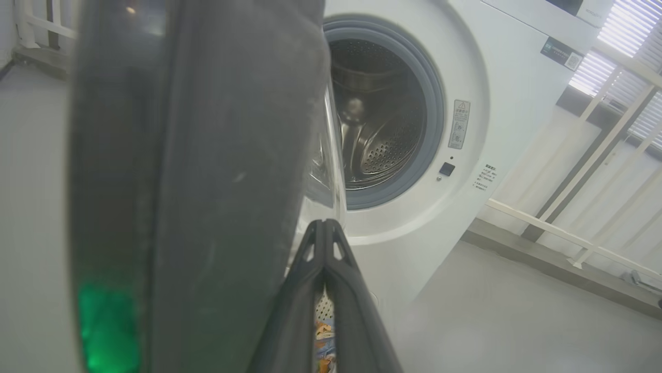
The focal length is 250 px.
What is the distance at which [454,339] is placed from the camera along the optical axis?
0.764 m

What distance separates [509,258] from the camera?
141.0cm

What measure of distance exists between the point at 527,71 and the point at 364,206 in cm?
35.7

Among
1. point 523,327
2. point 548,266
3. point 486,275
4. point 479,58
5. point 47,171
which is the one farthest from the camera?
point 548,266

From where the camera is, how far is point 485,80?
40.3 cm

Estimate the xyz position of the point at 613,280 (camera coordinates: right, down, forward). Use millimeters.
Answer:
(1729, 492, 1476)

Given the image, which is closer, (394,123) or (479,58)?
(479,58)

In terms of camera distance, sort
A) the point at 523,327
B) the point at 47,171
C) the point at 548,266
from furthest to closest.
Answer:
the point at 548,266 → the point at 523,327 → the point at 47,171

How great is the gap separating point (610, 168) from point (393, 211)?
1592 mm

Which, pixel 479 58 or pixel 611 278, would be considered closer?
pixel 479 58

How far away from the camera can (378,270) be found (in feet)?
1.903

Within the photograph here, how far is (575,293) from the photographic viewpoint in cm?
133.2

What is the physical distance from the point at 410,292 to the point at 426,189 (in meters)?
0.255

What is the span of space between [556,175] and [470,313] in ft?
3.385

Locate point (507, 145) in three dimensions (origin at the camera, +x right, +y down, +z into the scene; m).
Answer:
(0.307, -0.095, 0.438)

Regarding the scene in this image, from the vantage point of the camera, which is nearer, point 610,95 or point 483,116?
point 483,116

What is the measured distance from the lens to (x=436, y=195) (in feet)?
1.662

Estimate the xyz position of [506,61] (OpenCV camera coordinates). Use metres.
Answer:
(0.271, -0.215, 0.385)

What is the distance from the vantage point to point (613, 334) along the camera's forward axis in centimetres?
111.0

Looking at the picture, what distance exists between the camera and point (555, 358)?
2.762ft

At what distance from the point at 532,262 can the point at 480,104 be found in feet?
4.681

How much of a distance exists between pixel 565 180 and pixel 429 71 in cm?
148.3

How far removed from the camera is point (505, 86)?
401 millimetres
